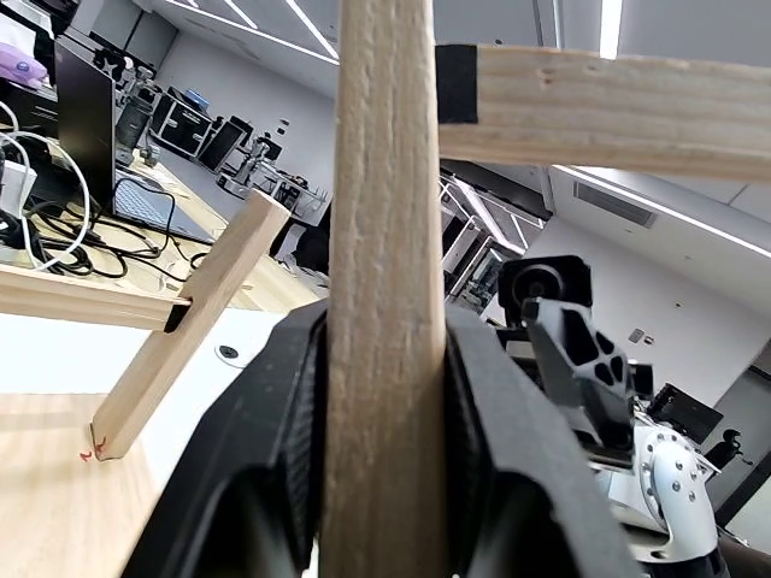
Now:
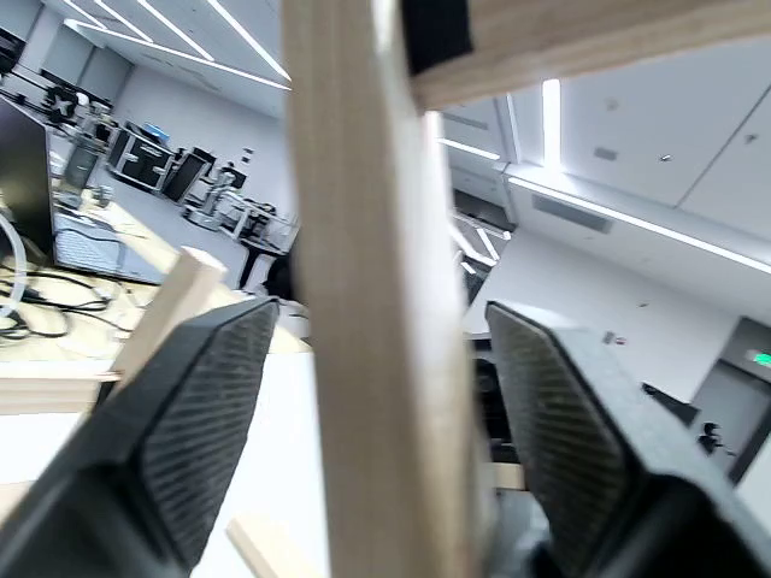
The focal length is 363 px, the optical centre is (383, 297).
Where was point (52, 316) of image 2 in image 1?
[109, 258]
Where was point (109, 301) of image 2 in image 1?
[159, 251]
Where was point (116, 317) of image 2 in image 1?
[167, 265]
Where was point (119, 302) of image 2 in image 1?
[169, 253]
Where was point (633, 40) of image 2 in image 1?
moved
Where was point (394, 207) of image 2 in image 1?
moved
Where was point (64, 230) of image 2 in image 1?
[117, 183]
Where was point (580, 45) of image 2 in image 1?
moved
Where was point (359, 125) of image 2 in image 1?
moved
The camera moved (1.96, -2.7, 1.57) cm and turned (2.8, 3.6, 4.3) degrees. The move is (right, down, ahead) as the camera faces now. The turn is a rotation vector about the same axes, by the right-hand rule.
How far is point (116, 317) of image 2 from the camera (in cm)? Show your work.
In image 1: (167, 265)
Lens distortion: small
With the camera's turn undone = (167, 265) rotated by (-2.8, -3.6, -4.3) degrees = (134, 300)
Parallax in x = 134 − 116 = 18 px
Pixels from centre = 134 − 383 = -249 px
Depth = (focal length × move right − pixels from centre × move ahead) ÷ parallax = (363 × 1.96 − (-249) × 1.57) ÷ 18 = (711.48 − (-390.93)) ÷ 18 = 1102.41 ÷ 18 = 61.2 cm
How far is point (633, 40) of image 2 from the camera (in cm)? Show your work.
In image 1: it moved, so can't triangulate
Depth by eye ≈ 6.7 cm
